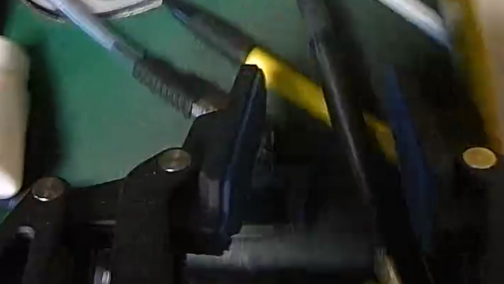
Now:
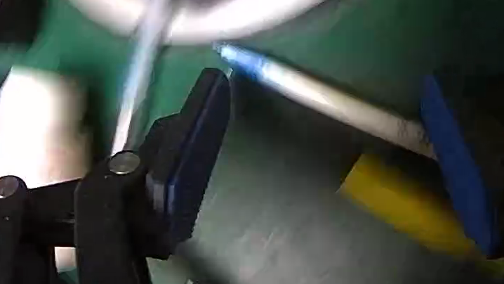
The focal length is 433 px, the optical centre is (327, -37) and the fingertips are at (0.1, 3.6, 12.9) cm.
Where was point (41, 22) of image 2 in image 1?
[3, 25]
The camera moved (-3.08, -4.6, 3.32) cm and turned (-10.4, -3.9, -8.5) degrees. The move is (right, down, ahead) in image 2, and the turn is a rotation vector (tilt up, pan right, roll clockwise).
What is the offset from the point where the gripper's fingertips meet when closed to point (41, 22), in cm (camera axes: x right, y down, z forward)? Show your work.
In image 1: (3, 25)
Lens distortion: noticeable, but triangulation still works here
Corrected for the turn = (3, 25) rotated by (10.4, 3.9, 8.5) degrees = (47, -99)
Shift in y = -99 - 22 = -121 px
Pixels from centre = -99 - (-37) = -62 px
Depth = (focal length * move down - pixels from centre * move ahead) / shift = (433 * (-4.6) - (-62) * 3.32) / (-121) = (-1991.8 - (-205.84)) / (-121) = -1785.96 / (-121) = 14.8 cm
Right of the camera ~ -11.7 cm
Down from the camera ~ 2.4 cm
Offset = (right, down, depth) - fingertips = (-11.7, 2.4, 14.8) - (0.1, 3.6, 12.9) = (-11.8, -1.2, 1.9) cm
Between the fingers? no
